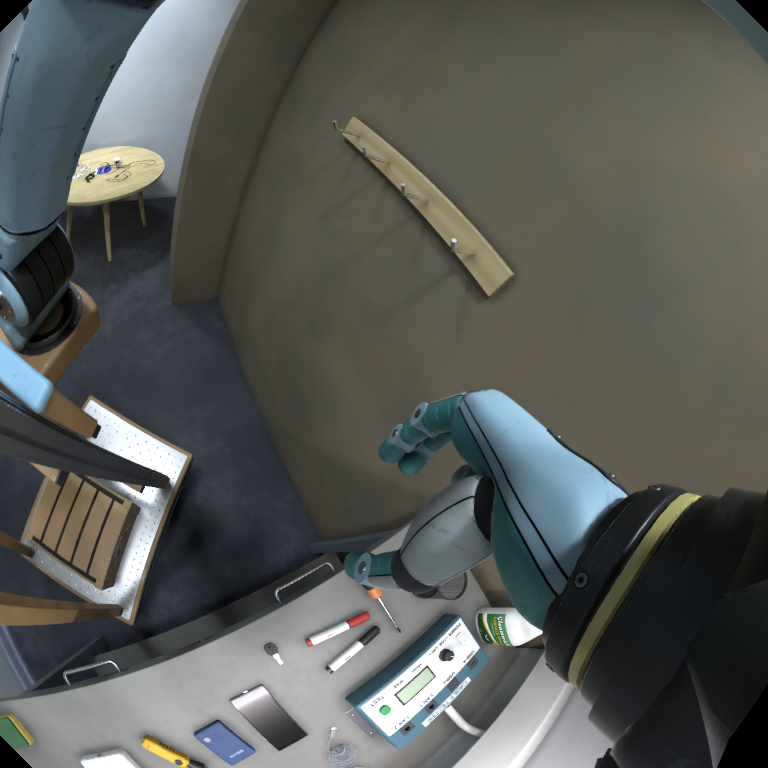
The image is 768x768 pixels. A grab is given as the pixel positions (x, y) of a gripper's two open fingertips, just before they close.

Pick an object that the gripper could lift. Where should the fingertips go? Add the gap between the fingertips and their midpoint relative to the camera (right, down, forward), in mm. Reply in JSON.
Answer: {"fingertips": [[249, 728], [290, 709]], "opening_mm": 90, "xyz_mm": [-198, 583, 291]}

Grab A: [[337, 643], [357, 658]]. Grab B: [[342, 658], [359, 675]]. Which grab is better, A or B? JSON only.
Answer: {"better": "A", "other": "finger_hits_object"}

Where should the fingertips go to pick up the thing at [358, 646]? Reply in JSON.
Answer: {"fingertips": [[342, 639], [359, 657]]}

